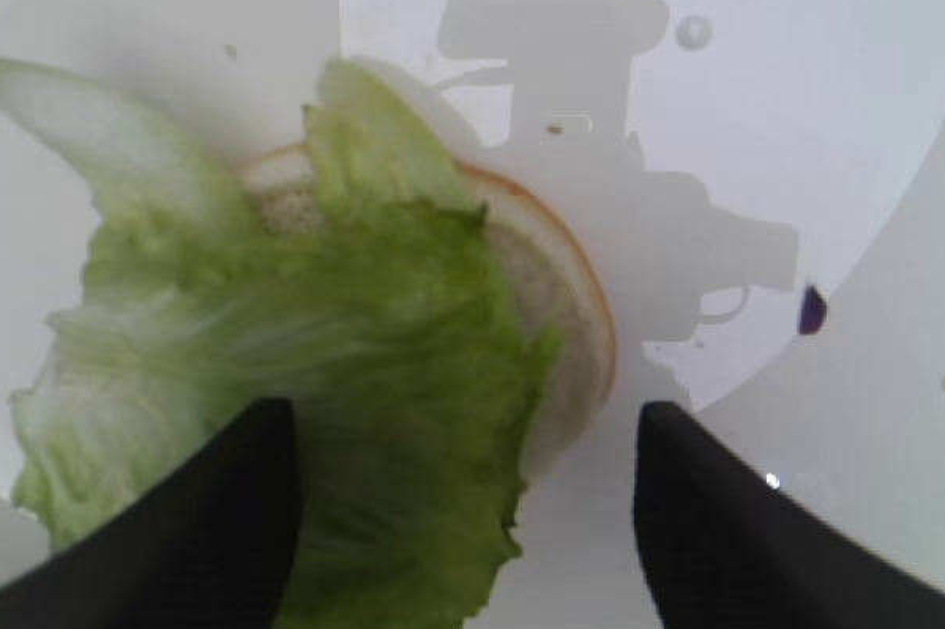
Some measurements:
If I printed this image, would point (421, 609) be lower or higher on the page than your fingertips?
In the image, point (421, 609) appears lower than the fingertips.
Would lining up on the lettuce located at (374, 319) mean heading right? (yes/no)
no
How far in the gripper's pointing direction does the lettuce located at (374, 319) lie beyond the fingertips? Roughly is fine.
I'd say 1 cm.
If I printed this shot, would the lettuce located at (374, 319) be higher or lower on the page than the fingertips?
The lettuce located at (374, 319) is higher in the shot.
